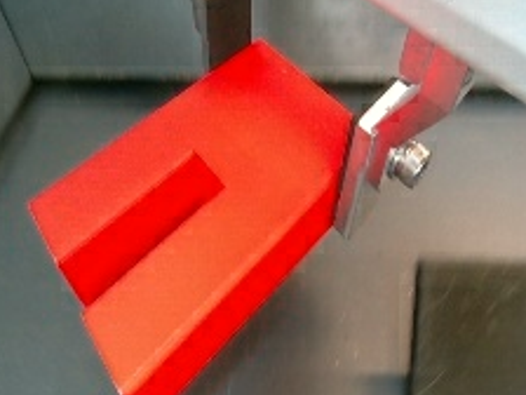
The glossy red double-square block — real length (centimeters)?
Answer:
Approximately 10.7 cm.
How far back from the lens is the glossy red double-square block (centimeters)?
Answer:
Approximately 11.7 cm.
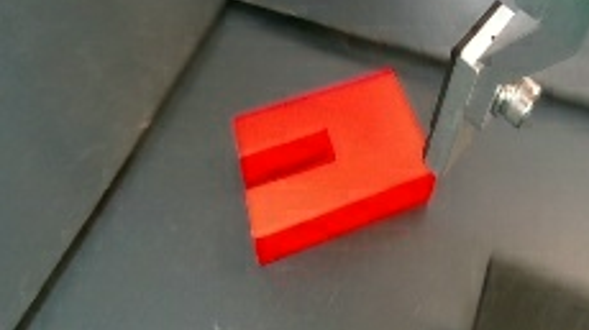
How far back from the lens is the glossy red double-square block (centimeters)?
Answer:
Approximately 23.5 cm.
